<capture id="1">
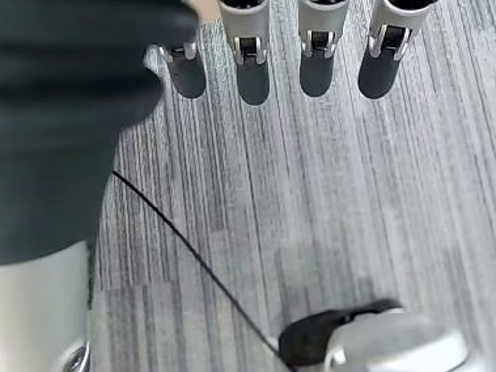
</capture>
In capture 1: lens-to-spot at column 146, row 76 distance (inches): 2.7
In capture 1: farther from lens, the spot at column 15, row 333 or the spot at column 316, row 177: spot at column 316, row 177
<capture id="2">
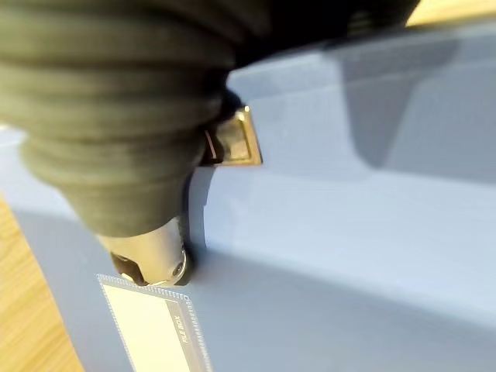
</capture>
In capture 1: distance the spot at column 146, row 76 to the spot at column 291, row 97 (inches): 23.7
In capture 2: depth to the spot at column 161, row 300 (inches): 5.0
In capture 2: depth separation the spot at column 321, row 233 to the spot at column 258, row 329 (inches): 1.1
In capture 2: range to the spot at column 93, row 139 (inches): 2.5
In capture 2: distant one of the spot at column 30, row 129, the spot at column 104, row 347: spot at column 104, row 347
